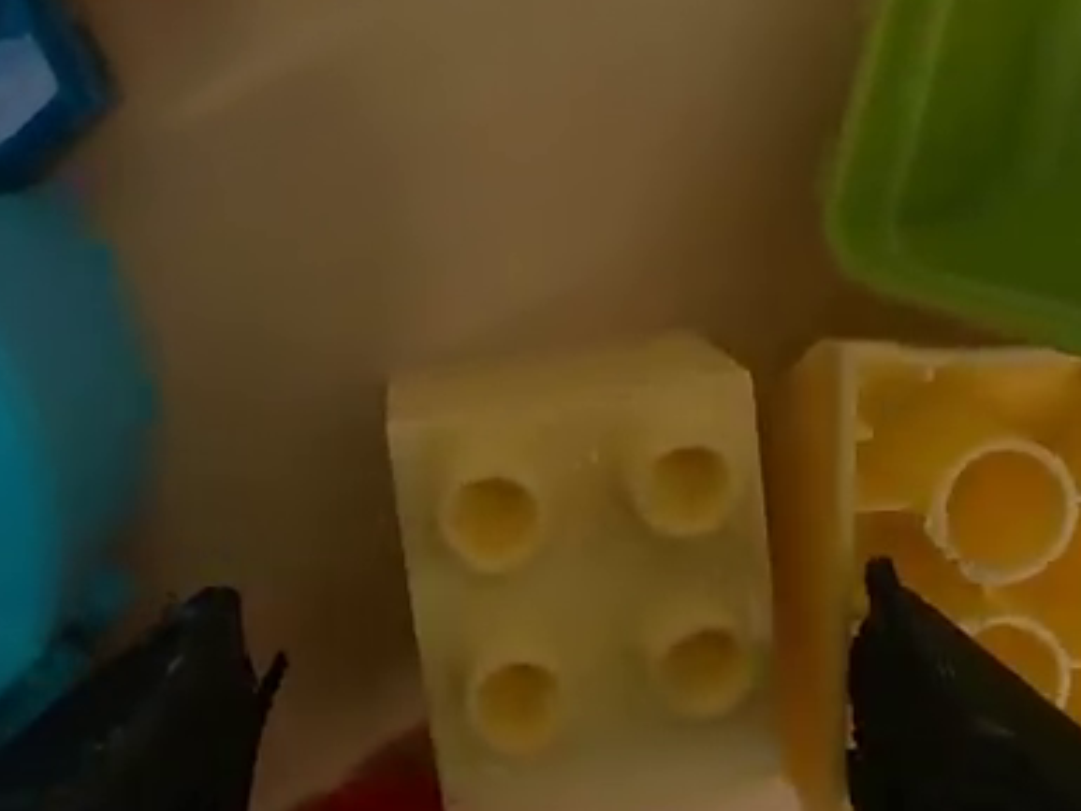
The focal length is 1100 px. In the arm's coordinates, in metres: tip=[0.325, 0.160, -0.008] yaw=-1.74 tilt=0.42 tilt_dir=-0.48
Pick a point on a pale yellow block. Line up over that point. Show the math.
Pale yellow block: pixel (588, 565)
Where the gripper would land: (541, 638)
Offset right in the picture ≈ 0.005 m
Offset up in the picture ≈ 0.006 m
Picture right, in the arm's axes = (cos(yaw), sin(yaw)) = (cos(-1.74), sin(-1.74)) = (-0.168, -0.986)
Picture up, in the arm's axes = (-sin(yaw), cos(yaw)) = (0.986, -0.168)
Move = offset right × picture right + offset up × picture up = 0.005 × (-0.168, -0.986) + 0.006 × (0.986, -0.168) = (0.005, -0.006) m
Goal = tip + move = (0.325, 0.160) + (0.005, -0.006) = (0.330, 0.154) m
Distance to move = √(0.005² + (-0.006)²) = 0.008 m
Already lined up (within 0.02 m)? 0.008 < 0.02, so yes
